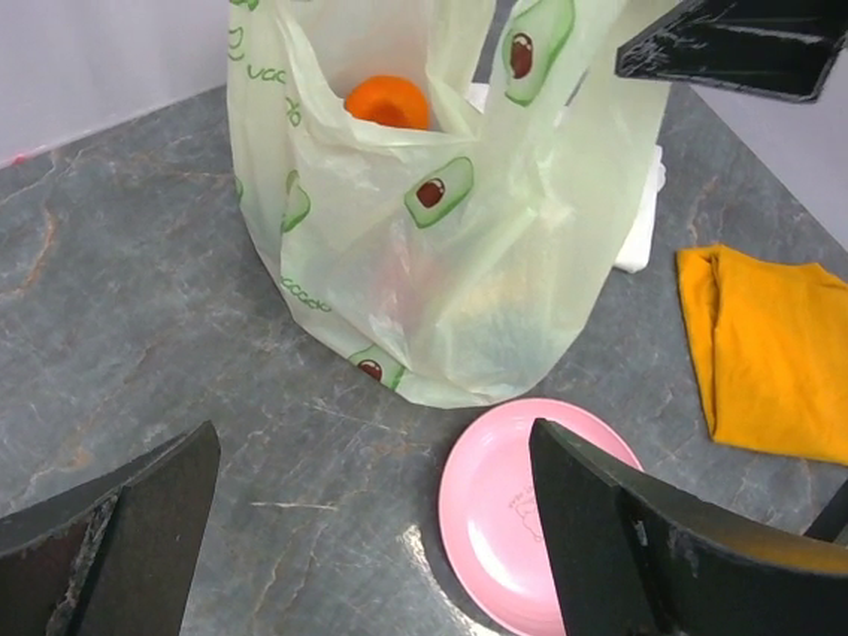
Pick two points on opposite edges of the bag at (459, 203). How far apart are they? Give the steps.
Physical size ≈ 29.0 cm
Edge pixels: (241, 203), (638, 203)
Size in pixels = 638 − 241 = 397 px
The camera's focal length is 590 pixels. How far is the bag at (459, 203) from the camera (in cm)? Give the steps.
Distance from the camera = focal length × physical size ÷ size in pixels = 590 × 29.0 ÷ 397 = 43.1 cm
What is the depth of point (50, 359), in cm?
46.5
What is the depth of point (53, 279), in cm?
48.7
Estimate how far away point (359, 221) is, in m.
0.403
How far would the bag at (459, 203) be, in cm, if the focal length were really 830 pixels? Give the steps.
Distance from the camera = focal length × physical size ÷ size in pixels = 830 × 29.0 ÷ 397 = 60.6 cm
